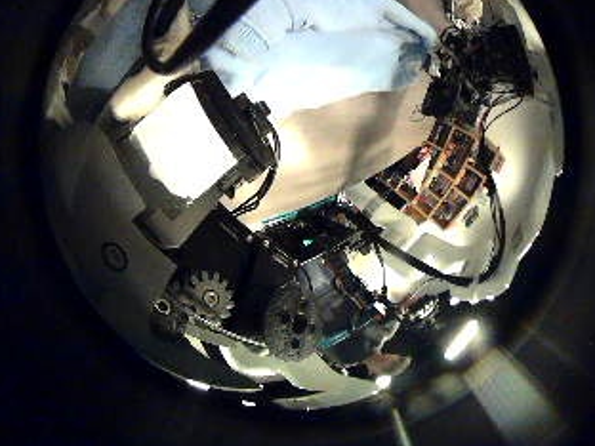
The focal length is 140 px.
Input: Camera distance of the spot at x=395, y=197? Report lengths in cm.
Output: about 230.6 centimeters
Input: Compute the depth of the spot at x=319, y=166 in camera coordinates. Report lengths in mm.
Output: about 278 millimeters
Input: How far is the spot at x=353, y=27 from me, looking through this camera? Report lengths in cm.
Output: about 5.8 centimeters
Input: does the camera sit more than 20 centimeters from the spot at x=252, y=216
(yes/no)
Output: yes
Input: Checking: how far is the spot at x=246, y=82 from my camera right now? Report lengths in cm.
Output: about 9.5 centimeters
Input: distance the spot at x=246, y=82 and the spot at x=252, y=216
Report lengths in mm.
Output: about 255 millimeters
